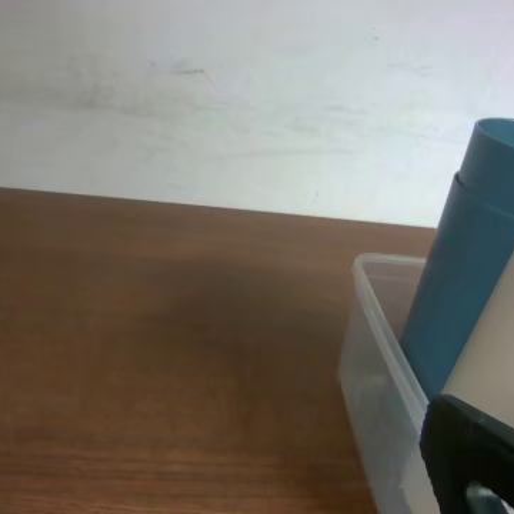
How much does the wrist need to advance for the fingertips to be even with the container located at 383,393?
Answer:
13.3 cm
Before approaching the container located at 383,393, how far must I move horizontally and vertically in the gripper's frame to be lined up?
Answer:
10.2 cm right, 11.4 cm down
